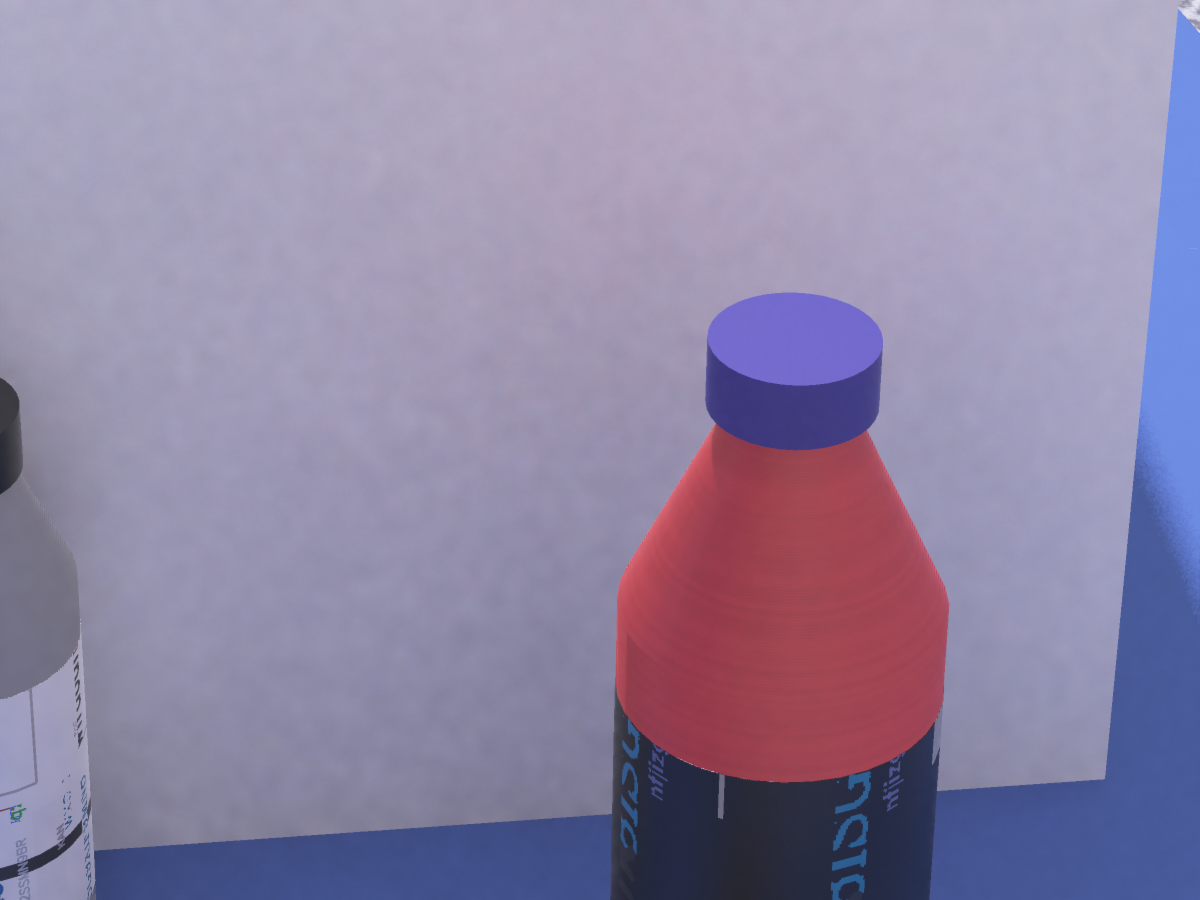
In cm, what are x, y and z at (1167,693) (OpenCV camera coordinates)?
(12.4, 5.3, 100.5)

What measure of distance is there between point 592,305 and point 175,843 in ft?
0.497

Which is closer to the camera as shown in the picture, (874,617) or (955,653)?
(874,617)

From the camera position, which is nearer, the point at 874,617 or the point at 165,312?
the point at 874,617

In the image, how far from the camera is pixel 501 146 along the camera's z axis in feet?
2.869

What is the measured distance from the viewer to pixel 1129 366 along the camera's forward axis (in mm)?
922

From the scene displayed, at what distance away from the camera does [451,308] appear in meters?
0.893

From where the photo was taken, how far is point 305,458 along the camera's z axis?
907mm

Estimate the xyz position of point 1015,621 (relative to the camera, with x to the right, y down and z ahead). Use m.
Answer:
(0.086, 0.036, 0.953)

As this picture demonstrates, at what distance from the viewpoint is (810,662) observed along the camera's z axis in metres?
0.789

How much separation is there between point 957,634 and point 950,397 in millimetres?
59

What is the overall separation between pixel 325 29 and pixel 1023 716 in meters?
0.223

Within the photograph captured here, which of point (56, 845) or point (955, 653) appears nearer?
point (56, 845)

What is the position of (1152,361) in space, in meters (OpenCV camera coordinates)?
(0.134, -0.022, 1.119)

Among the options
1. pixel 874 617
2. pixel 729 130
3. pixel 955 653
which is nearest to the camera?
pixel 874 617

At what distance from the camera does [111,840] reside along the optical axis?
953mm

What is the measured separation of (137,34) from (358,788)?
183 mm

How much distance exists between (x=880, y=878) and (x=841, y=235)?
0.140 meters

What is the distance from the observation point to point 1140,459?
3.552 ft

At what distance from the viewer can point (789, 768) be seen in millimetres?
798

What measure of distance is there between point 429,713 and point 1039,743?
0.131 meters

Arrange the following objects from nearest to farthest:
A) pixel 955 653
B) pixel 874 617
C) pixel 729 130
pixel 874 617
pixel 729 130
pixel 955 653

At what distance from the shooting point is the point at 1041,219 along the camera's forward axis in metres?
0.900
